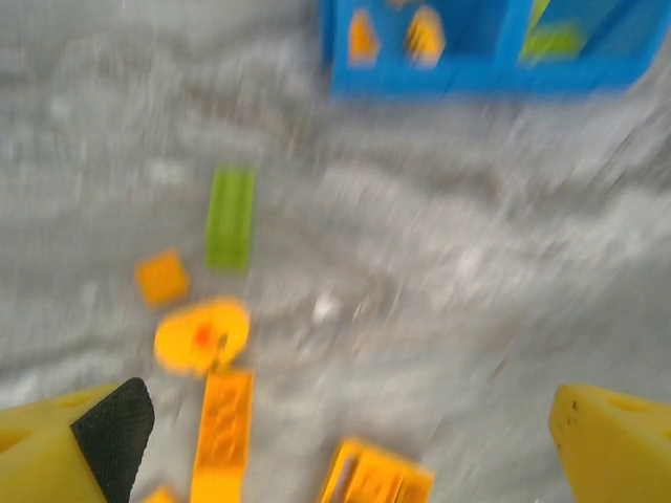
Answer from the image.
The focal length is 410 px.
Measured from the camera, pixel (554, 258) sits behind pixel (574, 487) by 0.288 m.
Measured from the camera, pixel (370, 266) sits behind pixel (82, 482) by 0.275 m.
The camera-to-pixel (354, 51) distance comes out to 0.390 m.
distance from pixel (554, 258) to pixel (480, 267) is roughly 0.074 m
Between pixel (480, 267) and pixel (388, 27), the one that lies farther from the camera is pixel (388, 27).
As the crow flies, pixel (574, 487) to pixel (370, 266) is 0.265 m.
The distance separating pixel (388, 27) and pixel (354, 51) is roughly 0.077 m.
